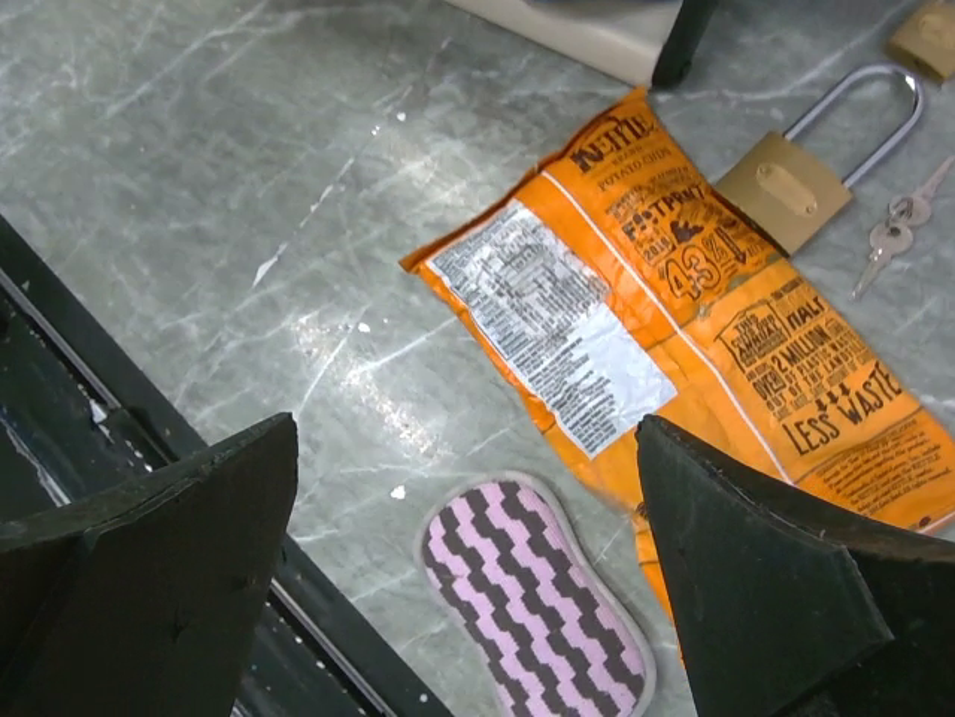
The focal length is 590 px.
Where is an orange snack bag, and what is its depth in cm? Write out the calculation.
Location: (621, 295)
Edge pixels: (572, 469), (810, 285)
Size in pixels = √((810 − 572)² + (469 − 285)²) = 301 px
True size ≈ 15.7 cm
Depth = focal length × true size ÷ size in pixels = 590 × 15.7 ÷ 301 = 30.8 cm
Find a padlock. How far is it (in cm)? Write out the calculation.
Location: (787, 193)
Edge pixels: (752, 221), (907, 72)
Size in pixels = √((907 − 752)² + (221 − 72)²) = 215 px
True size ≈ 12.0 cm
Depth = focal length × true size ÷ size in pixels = 590 × 12.0 ÷ 215 = 32.9 cm
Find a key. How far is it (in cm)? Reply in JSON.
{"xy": [890, 239], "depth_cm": 31.2}
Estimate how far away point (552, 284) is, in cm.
32.2
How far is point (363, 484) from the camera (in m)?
0.370
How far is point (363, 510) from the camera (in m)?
0.369
